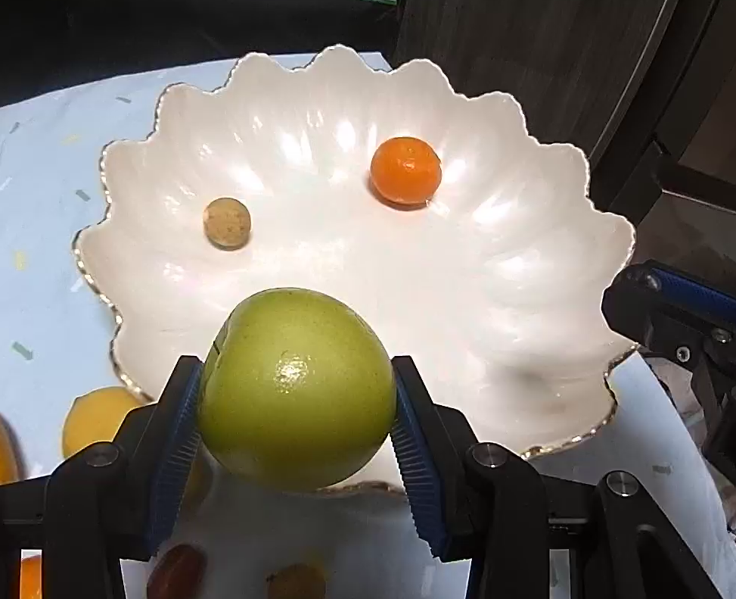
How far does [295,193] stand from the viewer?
284mm

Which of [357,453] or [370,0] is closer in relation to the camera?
[357,453]

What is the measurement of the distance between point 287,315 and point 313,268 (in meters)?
0.16

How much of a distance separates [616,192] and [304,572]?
615mm

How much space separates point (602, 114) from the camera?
53.6cm

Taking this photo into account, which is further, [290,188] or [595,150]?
[595,150]

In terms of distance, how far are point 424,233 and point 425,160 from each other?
0.04 meters

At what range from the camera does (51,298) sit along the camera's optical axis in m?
0.21

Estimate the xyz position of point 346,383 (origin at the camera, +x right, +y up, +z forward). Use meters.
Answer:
(-0.004, -0.017, 0.092)

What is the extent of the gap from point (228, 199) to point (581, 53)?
470mm

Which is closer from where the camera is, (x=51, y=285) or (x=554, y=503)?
(x=554, y=503)

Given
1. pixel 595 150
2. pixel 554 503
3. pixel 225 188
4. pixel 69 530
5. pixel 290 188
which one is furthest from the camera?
pixel 595 150

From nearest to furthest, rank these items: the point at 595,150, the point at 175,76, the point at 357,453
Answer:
the point at 357,453, the point at 175,76, the point at 595,150

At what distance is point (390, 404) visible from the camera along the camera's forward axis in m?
0.10

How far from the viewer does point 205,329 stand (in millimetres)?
215

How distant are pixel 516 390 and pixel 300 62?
0.35 meters

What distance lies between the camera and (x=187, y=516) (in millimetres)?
177

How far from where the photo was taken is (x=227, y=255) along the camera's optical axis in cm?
24.8

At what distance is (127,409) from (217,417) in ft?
0.30

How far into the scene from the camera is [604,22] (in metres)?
0.42

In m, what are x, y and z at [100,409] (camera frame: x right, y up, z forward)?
(-0.098, -0.044, 0.151)

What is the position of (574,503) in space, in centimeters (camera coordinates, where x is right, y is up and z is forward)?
(3.9, -3.8, 7.4)

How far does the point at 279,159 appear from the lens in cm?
28.4
